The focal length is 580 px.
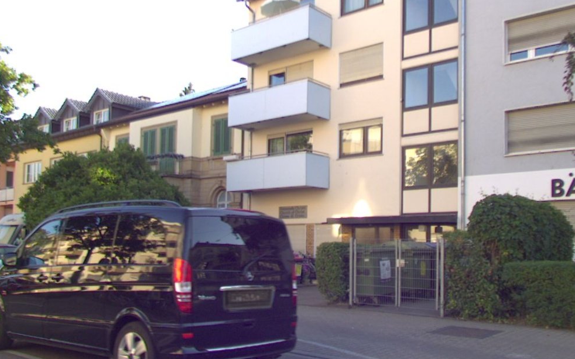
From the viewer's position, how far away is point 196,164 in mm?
27553

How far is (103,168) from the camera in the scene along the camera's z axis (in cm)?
2138

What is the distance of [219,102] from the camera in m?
26.4

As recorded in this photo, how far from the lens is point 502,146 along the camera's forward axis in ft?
60.4

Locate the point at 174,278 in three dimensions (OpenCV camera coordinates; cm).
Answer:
(-104, 88, 530)

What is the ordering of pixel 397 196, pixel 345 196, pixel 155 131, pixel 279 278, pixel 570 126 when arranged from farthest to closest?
1. pixel 155 131
2. pixel 345 196
3. pixel 397 196
4. pixel 570 126
5. pixel 279 278

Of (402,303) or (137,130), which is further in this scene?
(137,130)

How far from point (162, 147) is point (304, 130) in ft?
28.2

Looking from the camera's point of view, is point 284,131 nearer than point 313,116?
No

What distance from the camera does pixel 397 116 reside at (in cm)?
2114

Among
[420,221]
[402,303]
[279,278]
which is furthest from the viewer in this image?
[420,221]

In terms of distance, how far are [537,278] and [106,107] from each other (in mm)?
29171

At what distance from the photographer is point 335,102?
2299 cm

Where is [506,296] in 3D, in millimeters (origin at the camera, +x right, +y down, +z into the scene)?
(4329, 2245, 11506)

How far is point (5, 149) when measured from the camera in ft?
76.9

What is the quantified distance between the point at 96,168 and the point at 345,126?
943 cm

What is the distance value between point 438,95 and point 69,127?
24772 millimetres

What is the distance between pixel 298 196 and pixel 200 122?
23.1 ft

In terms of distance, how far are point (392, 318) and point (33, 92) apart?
18.0 metres

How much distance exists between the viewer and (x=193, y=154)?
27472 millimetres

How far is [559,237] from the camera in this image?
13.2m

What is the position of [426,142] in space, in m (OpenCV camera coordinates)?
(4.80, -1.22, 20.30)

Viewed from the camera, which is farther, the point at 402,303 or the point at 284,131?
the point at 284,131
